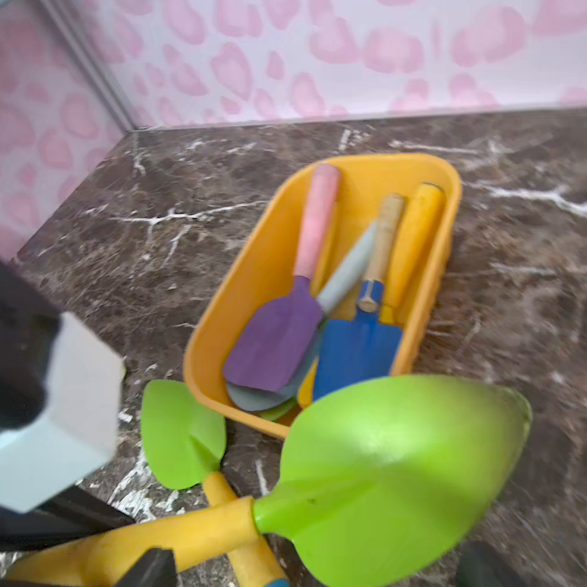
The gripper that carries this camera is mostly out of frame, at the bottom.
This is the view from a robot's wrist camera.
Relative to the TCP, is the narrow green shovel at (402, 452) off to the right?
Yes.
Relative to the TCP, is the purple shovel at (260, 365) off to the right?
No.
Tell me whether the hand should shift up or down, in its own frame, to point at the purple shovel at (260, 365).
Down.
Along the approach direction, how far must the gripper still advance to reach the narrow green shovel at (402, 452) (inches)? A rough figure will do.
Roughly 2 in.
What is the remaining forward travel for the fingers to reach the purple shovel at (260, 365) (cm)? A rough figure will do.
Roughly 21 cm.
